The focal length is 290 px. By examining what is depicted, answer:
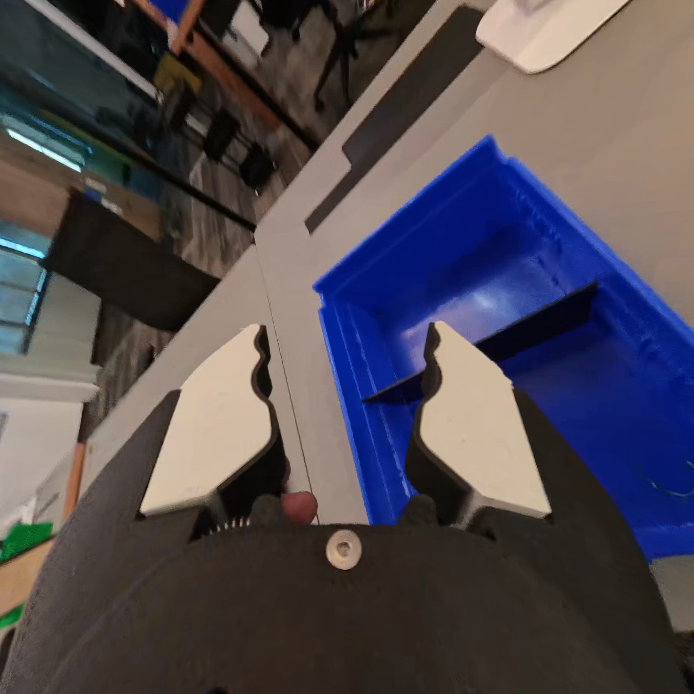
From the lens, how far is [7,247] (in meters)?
4.501

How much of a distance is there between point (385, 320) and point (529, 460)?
1.042 ft

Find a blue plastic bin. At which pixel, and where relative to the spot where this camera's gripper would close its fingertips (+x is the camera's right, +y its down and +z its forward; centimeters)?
(563, 356), offset (18.5, 1.9, 10.6)

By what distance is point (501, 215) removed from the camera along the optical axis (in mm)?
290

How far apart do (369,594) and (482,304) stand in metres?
0.305

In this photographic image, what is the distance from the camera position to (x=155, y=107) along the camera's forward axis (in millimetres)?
3854

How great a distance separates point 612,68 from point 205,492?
0.470 meters

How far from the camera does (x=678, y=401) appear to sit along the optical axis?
0.186 meters

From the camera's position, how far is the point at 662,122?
247 mm

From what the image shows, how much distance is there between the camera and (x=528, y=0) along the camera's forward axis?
1.128 ft

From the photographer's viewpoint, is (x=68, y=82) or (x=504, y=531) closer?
(x=504, y=531)

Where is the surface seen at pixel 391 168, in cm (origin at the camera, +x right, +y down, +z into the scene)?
(6.8, -27.4, 44.6)

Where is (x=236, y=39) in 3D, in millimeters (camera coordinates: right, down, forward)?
(-1095, -3045, 2888)

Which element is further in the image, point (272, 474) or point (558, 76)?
point (558, 76)

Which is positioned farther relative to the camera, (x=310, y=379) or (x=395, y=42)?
(x=395, y=42)

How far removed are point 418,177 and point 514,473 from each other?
1.432 ft

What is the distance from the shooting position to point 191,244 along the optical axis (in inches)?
120.57

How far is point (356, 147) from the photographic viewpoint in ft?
1.685
